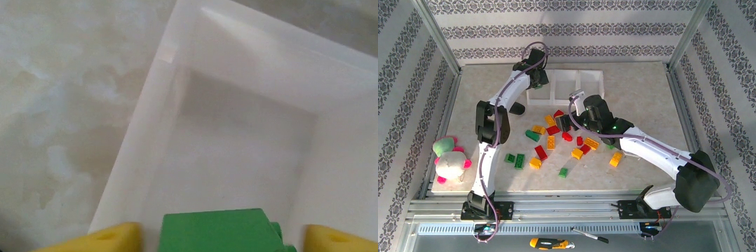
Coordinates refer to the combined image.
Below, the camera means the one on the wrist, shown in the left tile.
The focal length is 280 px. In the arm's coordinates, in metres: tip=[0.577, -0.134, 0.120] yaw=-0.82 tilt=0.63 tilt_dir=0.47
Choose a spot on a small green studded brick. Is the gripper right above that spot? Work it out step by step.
Small green studded brick: pixel (218, 240)
Spot straight below the gripper: (221, 238)
Gap right in the image ~ -0.002 m
Gap up in the image ~ 0.001 m
Image right, in the arm's axes = (cos(yaw), sin(yaw)) = (cos(-0.82), sin(-0.82)) = (0.682, -0.731)
Image up, in the arm's axes = (-sin(yaw), cos(yaw)) = (0.731, 0.682)
Move = gap right * image right + gap up * image up = -0.002 * (0.682, -0.731) + 0.001 * (0.731, 0.682) = (-0.001, 0.002) m
New position = tip + move = (0.577, -0.134) + (-0.001, 0.002) = (0.576, -0.132) m
Distance to move = sqrt((-0.001)**2 + 0.002**2) = 0.002 m
Lined up (within 0.02 m)? 0.002 < 0.02, so yes
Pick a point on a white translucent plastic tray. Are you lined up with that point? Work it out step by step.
White translucent plastic tray: pixel (232, 50)
Spot straight below the gripper: (221, 238)
Gap right in the image ~ 0.014 m
Gap up in the image ~ 0.088 m
Image right, in the arm's axes = (cos(yaw), sin(yaw)) = (cos(-0.82), sin(-0.82)) = (0.682, -0.731)
Image up, in the arm's axes = (-sin(yaw), cos(yaw)) = (0.731, 0.682)
Move = gap right * image right + gap up * image up = 0.014 * (0.682, -0.731) + 0.088 * (0.731, 0.682) = (0.074, 0.050) m
New position = tip + move = (0.577, -0.134) + (0.074, 0.050) = (0.651, -0.084) m
Distance to move = sqrt(0.074**2 + 0.050**2) = 0.089 m
Lined up (within 0.02 m)? 0.089 >= 0.02, so no
